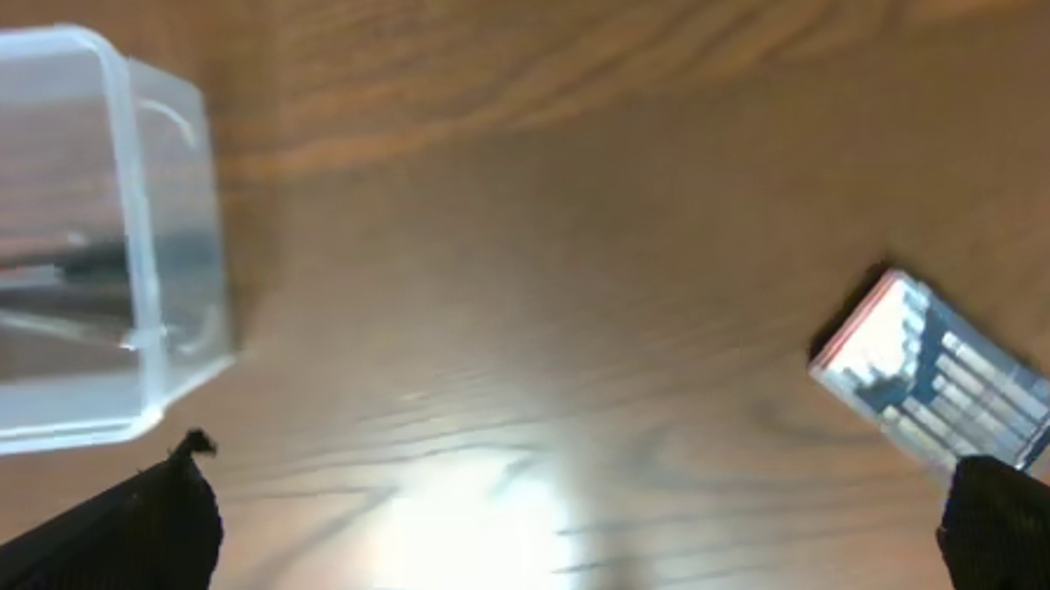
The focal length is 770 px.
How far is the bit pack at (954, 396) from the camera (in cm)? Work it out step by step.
True size: about 13.7 cm
Edges: (841, 308), (1038, 462)
Apparent size = sqrt((1038 - 841)^2 + (462 - 308)^2) = 250 px
Depth = focal length * true size / apparent size = 770 * 13.7 / 250 = 42.2 cm
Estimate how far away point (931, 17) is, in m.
0.408
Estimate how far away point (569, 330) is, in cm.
42.7
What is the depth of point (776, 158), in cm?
41.6
